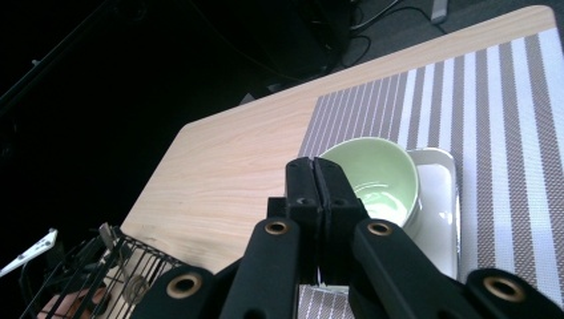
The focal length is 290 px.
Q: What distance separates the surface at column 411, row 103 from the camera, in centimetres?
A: 37 cm.
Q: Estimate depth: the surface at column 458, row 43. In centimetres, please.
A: 38 cm.
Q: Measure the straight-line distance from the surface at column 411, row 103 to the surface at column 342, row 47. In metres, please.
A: 1.57 m.
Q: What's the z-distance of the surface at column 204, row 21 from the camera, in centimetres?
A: 154 cm.
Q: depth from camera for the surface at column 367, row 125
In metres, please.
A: 0.39 m.
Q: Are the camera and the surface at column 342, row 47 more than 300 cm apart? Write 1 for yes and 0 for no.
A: 0
